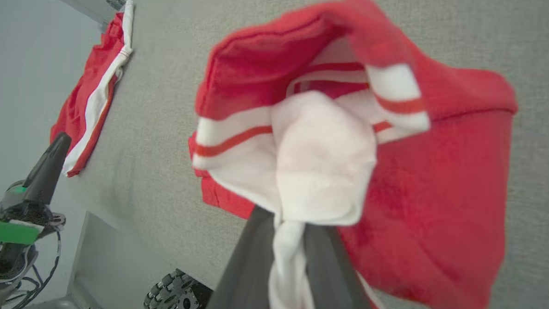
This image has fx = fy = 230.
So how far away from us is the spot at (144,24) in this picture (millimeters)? about 408 mm
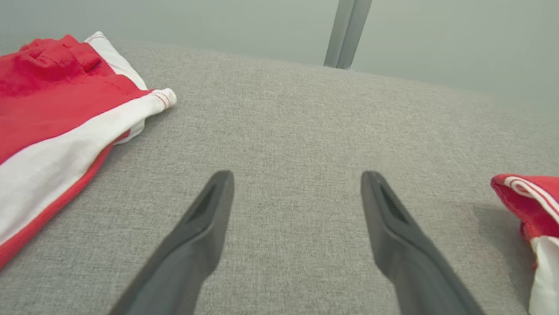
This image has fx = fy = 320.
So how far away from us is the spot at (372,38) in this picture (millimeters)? about 730 mm
